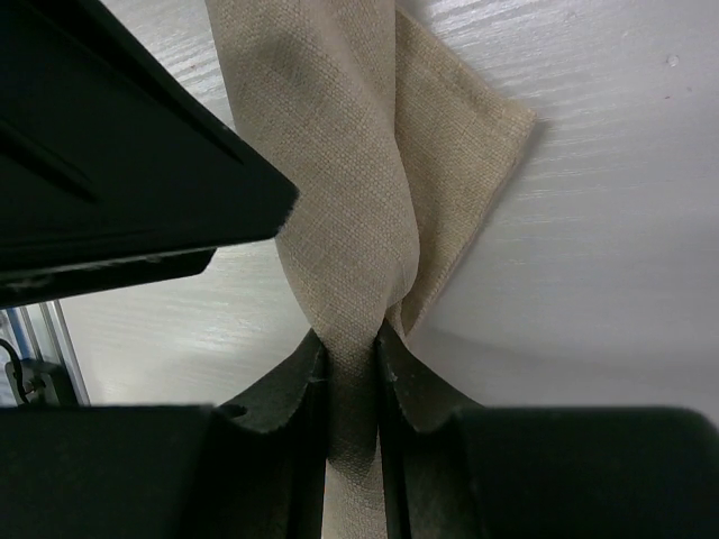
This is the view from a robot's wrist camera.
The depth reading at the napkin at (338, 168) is 0.11m.
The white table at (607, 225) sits 0.12m from the camera.
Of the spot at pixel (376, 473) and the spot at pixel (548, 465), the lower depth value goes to the spot at pixel (548, 465).
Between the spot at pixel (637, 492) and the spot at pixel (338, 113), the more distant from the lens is the spot at pixel (338, 113).
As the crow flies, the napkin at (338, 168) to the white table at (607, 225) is 0.07m.
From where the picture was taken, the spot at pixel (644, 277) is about 0.11m away.
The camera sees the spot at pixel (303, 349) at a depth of 0.12m.
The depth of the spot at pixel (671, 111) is 0.10m.
